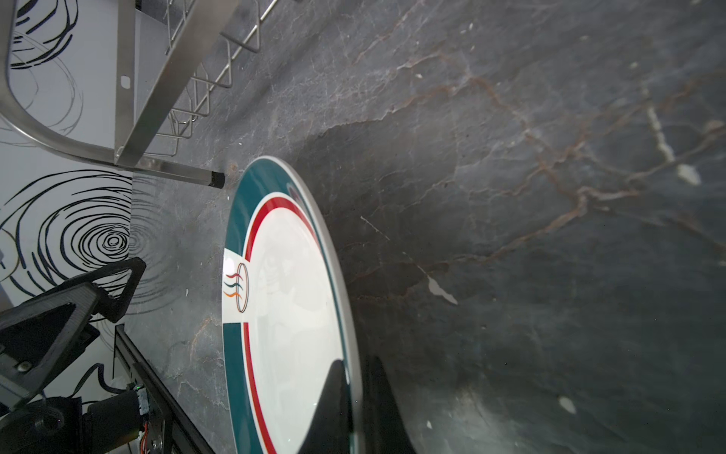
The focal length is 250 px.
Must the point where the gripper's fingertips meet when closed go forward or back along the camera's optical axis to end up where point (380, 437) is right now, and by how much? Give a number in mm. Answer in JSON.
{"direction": "back", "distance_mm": 36}

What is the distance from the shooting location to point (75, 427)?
31.8cm

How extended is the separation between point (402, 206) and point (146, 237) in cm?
52.5

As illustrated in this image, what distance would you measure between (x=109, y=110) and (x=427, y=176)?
79.0 cm

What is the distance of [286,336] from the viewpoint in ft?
0.571

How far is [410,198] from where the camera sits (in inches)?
5.11

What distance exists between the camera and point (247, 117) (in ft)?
0.790

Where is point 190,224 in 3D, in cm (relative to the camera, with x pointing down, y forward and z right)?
(-0.2, 32.7, -21.3)

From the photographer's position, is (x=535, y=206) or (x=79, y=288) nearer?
(x=535, y=206)

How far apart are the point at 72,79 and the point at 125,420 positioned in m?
0.647

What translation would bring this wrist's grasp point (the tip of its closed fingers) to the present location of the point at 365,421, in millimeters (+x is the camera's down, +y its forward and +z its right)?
(2, -22, 4)

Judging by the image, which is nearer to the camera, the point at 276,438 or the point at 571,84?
the point at 571,84

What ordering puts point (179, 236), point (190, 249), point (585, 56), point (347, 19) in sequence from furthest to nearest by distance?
point (179, 236), point (190, 249), point (347, 19), point (585, 56)

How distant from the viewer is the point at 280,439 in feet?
0.555

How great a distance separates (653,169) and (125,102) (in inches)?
12.93

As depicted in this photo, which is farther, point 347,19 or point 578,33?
point 347,19

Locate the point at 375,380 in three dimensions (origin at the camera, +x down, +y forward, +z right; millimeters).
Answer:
(45, 78, 6)

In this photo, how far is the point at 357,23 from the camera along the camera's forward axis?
0.158m

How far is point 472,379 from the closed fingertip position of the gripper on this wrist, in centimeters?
5.4

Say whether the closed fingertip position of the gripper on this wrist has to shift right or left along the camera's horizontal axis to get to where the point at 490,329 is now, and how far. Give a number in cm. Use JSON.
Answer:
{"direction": "right", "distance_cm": 5.7}

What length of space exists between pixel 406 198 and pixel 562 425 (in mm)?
101

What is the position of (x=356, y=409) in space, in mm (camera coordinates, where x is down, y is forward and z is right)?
(49, 72, 0)

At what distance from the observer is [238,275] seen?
21.3 centimetres

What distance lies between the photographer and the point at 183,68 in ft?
0.408

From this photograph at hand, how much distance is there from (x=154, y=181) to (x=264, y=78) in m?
0.357

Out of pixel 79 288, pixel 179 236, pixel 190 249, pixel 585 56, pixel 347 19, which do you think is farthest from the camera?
pixel 179 236

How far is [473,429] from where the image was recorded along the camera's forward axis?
107 mm
